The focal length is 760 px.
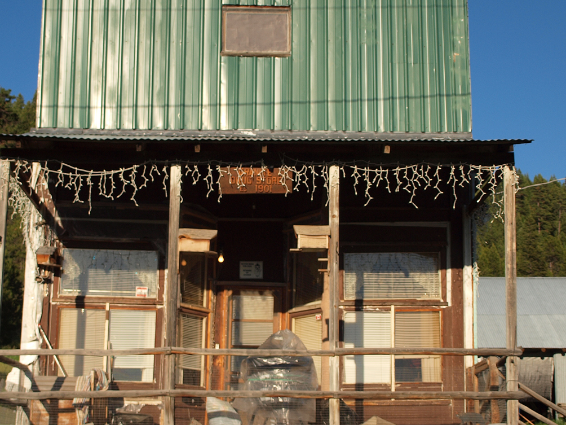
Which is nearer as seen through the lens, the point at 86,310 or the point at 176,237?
the point at 176,237

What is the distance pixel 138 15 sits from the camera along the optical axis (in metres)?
11.6

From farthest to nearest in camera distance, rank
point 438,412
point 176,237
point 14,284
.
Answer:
point 14,284 → point 438,412 → point 176,237

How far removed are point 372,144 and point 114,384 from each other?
16.1 feet

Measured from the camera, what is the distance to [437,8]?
11776 mm

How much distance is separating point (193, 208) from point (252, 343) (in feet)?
7.51

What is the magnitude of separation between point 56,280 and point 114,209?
52.1 inches

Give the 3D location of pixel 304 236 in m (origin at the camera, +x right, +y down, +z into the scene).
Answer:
(0.29, 0.32, 10.14)

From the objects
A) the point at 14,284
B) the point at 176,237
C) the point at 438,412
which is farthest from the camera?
the point at 14,284

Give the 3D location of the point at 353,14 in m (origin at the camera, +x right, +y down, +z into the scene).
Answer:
(1.08, -3.03, 11.73)

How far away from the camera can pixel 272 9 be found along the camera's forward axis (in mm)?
11718

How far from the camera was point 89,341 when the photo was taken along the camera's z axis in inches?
425

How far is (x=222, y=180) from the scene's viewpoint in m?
9.56

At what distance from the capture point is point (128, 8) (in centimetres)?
1159

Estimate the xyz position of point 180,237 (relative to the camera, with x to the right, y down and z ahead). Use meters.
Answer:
(-1.40, 0.34, 10.28)

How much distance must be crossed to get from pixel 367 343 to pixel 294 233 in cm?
198

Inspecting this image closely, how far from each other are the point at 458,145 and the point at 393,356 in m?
3.36

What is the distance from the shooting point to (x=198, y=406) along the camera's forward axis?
1044 centimetres

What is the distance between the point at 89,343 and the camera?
10.8m

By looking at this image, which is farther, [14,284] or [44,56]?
[14,284]

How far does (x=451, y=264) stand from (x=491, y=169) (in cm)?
235

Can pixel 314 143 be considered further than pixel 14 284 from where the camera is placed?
No

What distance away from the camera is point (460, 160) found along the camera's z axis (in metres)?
9.55
